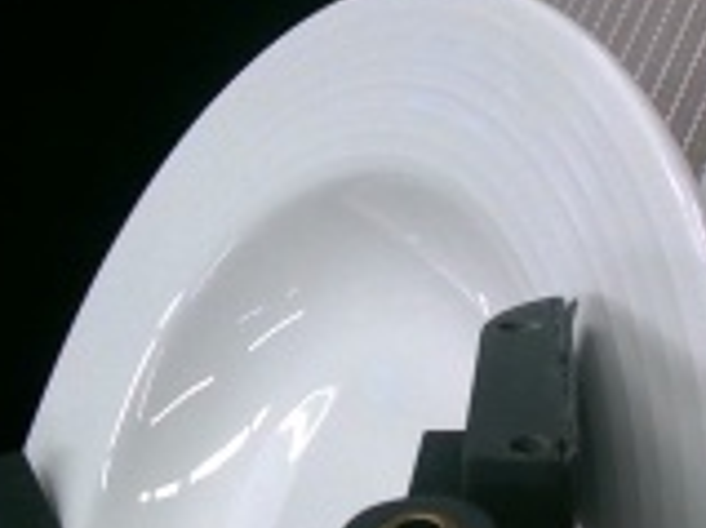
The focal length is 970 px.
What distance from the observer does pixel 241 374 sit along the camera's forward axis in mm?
216

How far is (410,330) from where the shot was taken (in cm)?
17.9

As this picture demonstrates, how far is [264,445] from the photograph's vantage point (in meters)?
0.212

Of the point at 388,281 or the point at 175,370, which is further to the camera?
the point at 175,370

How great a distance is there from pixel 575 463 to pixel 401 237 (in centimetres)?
10.4

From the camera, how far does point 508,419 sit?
0.256ft

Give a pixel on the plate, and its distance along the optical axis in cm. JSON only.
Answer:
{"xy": [299, 370], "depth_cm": 20.6}

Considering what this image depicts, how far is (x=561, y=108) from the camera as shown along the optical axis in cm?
11.2

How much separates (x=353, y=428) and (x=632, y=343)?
10.8cm

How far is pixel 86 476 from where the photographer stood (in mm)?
228

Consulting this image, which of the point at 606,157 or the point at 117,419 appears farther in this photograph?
the point at 117,419

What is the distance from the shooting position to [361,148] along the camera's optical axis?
0.176 metres

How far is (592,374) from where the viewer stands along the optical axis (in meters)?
0.095

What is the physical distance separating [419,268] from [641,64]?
6.78 inches

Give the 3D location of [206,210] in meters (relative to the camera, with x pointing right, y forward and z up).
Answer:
(-0.029, 0.215, 0.011)

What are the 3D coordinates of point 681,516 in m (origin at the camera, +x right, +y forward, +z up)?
(0.028, 0.078, -0.022)

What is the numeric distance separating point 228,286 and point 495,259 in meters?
0.085

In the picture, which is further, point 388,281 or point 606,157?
point 388,281
